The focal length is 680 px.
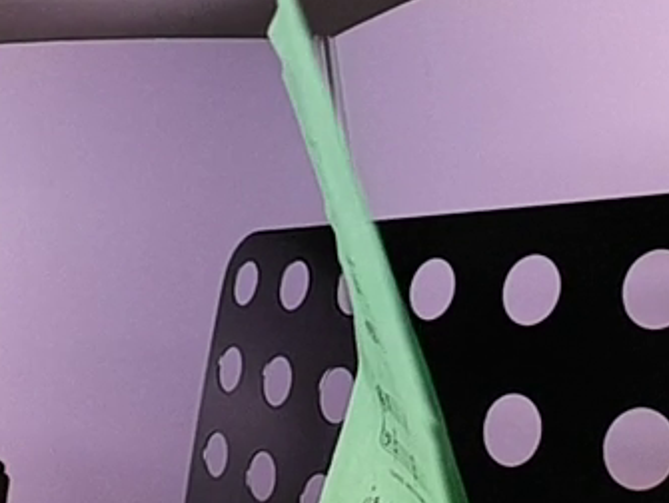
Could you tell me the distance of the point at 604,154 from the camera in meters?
0.568

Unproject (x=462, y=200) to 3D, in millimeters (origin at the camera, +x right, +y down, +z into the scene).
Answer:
(140, -56, 734)

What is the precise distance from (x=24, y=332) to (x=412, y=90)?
0.521m

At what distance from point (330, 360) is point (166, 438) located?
594 mm

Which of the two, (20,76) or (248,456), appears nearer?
(248,456)

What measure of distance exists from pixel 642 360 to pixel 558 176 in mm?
465

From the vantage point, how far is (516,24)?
625 mm

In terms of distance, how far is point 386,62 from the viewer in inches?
31.65

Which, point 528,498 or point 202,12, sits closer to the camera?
point 528,498

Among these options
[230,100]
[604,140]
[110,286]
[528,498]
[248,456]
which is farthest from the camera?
[230,100]

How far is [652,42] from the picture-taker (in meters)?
0.505

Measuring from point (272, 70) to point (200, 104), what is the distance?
0.115 metres

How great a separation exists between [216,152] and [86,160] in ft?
0.545

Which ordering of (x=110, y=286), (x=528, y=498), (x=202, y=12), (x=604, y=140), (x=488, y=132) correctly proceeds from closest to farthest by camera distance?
(x=528, y=498) → (x=604, y=140) → (x=488, y=132) → (x=110, y=286) → (x=202, y=12)

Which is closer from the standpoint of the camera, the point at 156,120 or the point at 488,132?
the point at 488,132

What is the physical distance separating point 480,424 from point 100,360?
0.624 meters

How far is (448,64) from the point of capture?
0.714 meters

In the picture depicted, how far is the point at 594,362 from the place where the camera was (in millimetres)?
190

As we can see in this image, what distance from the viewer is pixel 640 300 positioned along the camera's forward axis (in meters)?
0.182

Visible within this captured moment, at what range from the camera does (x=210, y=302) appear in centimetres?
82.8

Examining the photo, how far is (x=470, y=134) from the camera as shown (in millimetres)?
706

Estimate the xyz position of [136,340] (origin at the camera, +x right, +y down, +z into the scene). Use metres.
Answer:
(-0.233, 0.104, 0.774)

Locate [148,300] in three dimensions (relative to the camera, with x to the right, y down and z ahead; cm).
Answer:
(-22.0, 5.9, 78.3)
